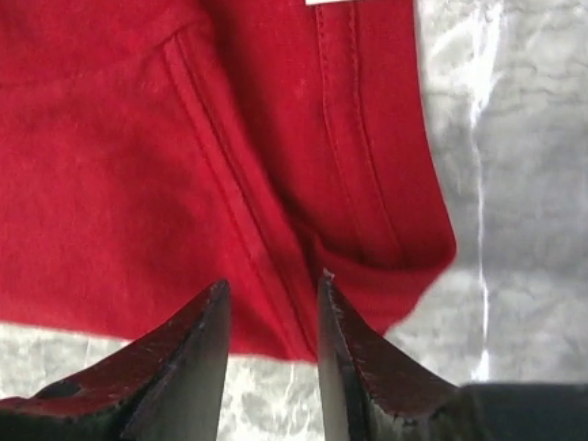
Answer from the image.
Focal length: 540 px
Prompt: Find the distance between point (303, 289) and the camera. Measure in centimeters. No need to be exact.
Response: 17

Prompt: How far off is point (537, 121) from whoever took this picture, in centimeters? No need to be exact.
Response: 15

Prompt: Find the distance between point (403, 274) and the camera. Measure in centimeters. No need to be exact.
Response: 16

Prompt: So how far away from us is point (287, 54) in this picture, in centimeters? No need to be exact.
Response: 14

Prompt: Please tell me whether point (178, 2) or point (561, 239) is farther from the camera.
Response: point (561, 239)

